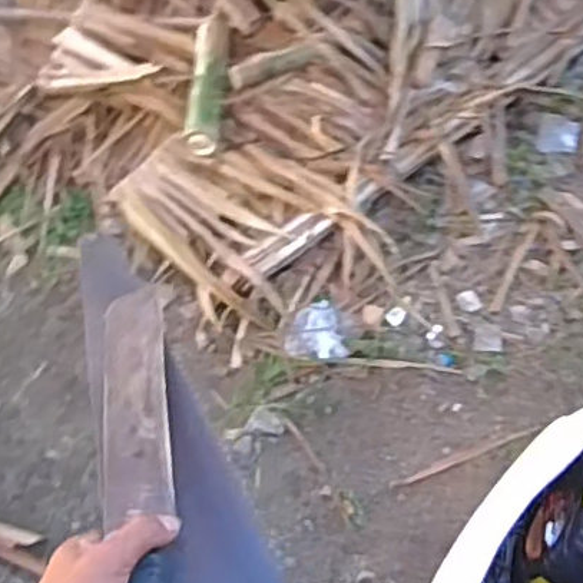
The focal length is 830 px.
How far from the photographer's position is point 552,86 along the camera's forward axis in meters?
1.857

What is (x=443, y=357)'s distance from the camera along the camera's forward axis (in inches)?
63.27

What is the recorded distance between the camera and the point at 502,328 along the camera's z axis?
1.647m

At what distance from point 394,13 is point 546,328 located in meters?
0.797

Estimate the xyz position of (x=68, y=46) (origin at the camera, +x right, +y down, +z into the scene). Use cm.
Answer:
(-50.5, -55.7, 194.5)

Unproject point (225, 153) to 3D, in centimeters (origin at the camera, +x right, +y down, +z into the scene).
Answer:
(-13.7, -29.1, 177.9)

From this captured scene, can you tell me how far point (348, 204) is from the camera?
1719mm

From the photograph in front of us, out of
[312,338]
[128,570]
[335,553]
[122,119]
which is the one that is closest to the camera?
[128,570]

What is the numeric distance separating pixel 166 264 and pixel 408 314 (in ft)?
1.683

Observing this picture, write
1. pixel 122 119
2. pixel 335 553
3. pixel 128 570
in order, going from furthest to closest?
pixel 122 119 → pixel 335 553 → pixel 128 570

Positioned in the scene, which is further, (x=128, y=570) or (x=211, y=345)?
(x=211, y=345)

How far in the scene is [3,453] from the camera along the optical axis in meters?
1.619

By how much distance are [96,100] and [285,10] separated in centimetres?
46.9

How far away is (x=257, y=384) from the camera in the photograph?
161.2 cm

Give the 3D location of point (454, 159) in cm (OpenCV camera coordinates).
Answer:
(34.7, -27.9, 173.9)

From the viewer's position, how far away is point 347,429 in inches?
61.75

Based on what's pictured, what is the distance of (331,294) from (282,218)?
18.9 centimetres

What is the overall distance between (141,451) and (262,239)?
1.113 m

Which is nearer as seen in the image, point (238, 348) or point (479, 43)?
point (238, 348)

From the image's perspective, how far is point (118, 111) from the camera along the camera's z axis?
1.891 meters

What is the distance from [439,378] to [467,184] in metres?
0.454

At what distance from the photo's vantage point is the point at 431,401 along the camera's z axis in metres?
1.576

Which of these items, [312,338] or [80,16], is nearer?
[312,338]
